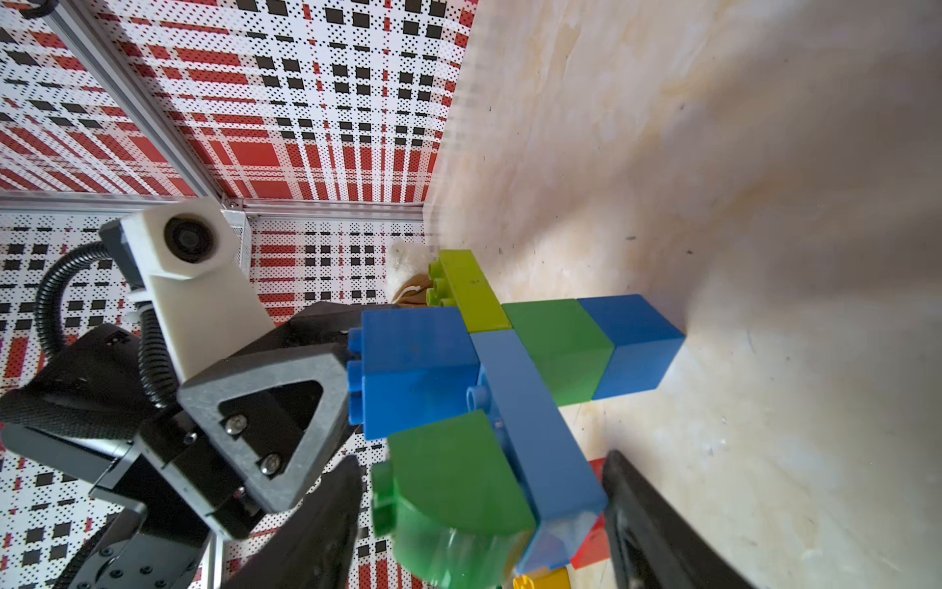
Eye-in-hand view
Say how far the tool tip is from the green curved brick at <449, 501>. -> 0.9 in
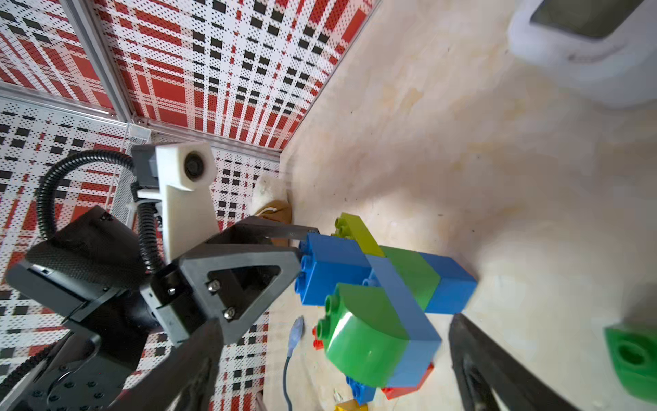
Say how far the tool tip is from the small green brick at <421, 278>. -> 3.7 in
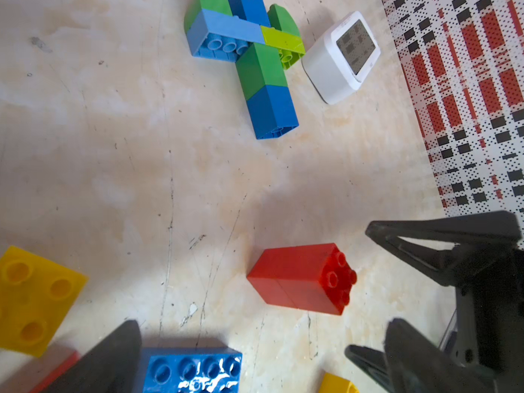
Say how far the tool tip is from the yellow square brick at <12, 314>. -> 3.8 in
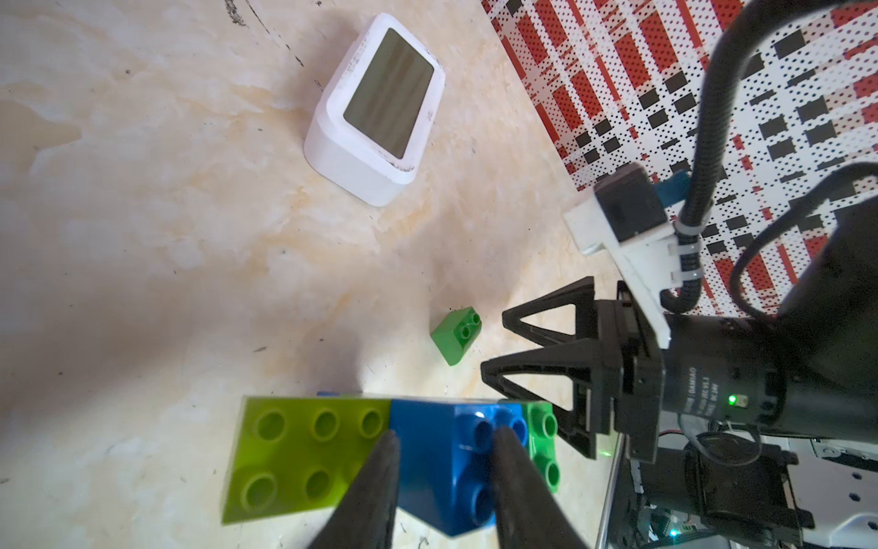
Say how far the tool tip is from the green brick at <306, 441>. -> 1.7 in
